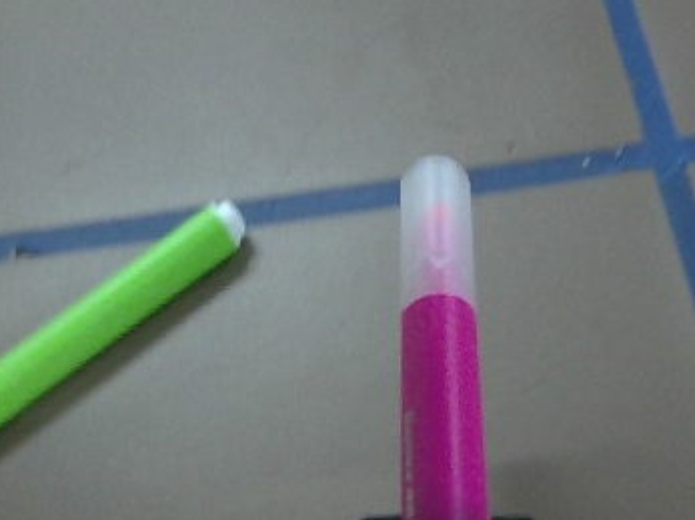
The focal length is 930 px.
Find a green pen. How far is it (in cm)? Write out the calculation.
Pixel: (203, 243)
Edge pixels: (20, 342), (53, 387)
Apparent span = √((53 - 20)² + (387 - 342)²) = 56 px
Actual span ≈ 1.6 cm
Depth = focal length × actual span / apparent span = 930 × 1.6 / 56 = 26.6 cm
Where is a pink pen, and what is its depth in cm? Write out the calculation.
Pixel: (443, 443)
Edge pixels: (403, 443), (483, 438)
Apparent span = √((483 - 403)² + (443 - 438)²) = 80 px
Actual span ≈ 1.5 cm
Depth = focal length × actual span / apparent span = 930 × 1.5 / 80 = 17.4 cm
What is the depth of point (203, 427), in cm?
25.7
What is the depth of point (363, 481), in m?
0.244
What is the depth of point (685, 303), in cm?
26.0
